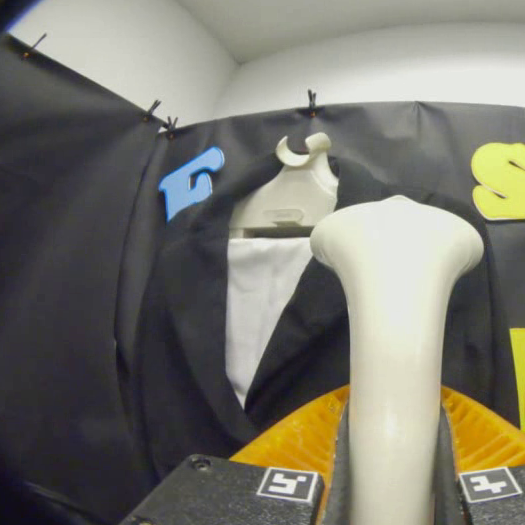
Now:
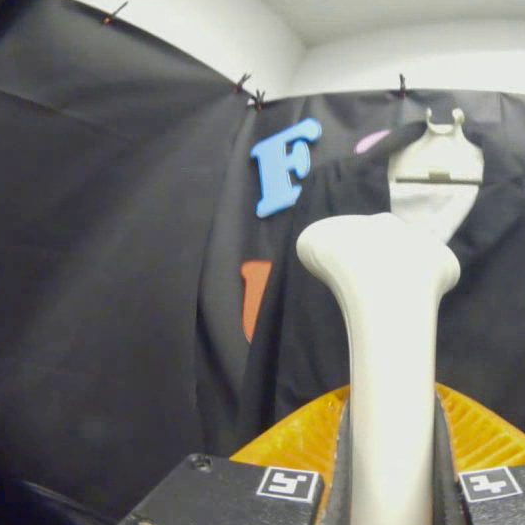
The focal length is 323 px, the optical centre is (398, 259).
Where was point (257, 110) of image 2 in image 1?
[168, 139]
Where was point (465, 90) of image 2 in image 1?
[380, 103]
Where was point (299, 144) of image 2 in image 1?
[203, 175]
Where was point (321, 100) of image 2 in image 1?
[228, 125]
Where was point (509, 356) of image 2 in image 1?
hidden
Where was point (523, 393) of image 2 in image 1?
hidden
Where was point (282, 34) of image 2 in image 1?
[211, 53]
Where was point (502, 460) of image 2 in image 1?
on the gripper
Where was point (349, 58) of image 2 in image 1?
[275, 75]
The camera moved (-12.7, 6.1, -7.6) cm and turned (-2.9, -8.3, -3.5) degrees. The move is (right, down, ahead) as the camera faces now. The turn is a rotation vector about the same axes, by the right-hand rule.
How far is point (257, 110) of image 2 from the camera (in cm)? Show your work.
Same point in image 1: (168, 139)
Lens distortion: too large to triangulate
Depth ≈ 102.5 cm
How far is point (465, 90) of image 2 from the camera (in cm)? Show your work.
Same point in image 1: (380, 103)
Lens distortion: too large to triangulate
Depth ≈ 94.7 cm
